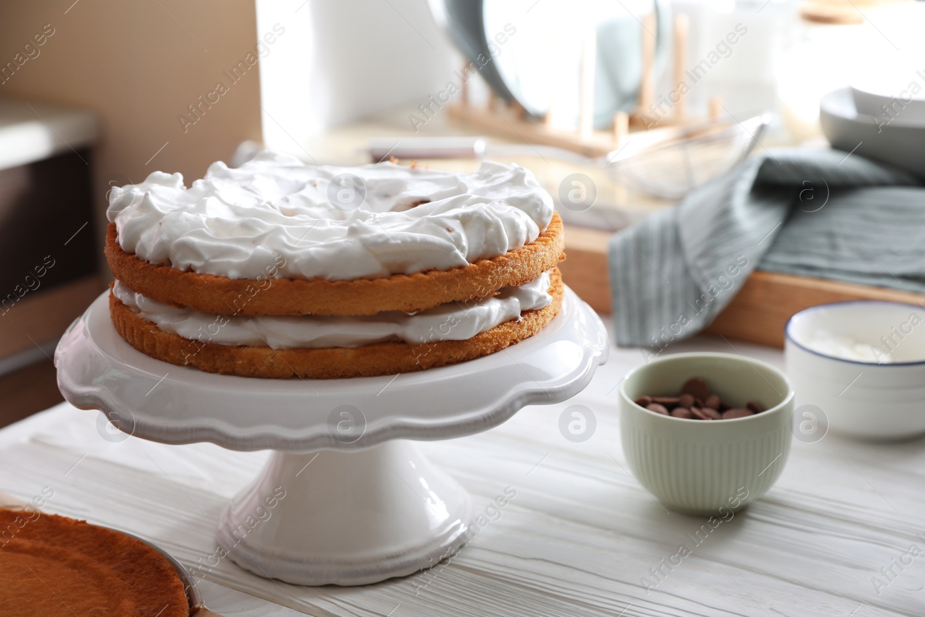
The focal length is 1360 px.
what's the real distance the bowl of chocolate chips near (707, 428) to the whipped cream topping near (328, 217)
[A] 12.6 cm [B] 6.4 cm [C] 24.6 cm
C

Quick one: depth of the layered sponge cake?
[A] 66.7 cm [B] 45.0 cm
A

Could you estimate how far the bowl of chocolate chips near (707, 428) is from the camera?
[A] 77.6 cm [B] 158.3 cm
A

What's the depth of the whipped cream topping near (328, 217) in this frame?
[A] 74.6 cm [B] 152.1 cm [C] 106.5 cm
A

Check: the spot at (481, 306) nearer than 30 cm to camera?
[A] Yes [B] No
B

What's the distance to the spot at (460, 398) from the camera position?
[A] 66.9 cm [B] 39.8 cm [C] 112.5 cm [D] 23.7 cm
A

Depth of the spot at (161, 251) from the viewer?
[A] 69.3 cm [B] 32.6 cm
A

From the viewpoint of this shot, is the spot at (204, 391) under 50 cm away?
[A] Yes [B] No
B

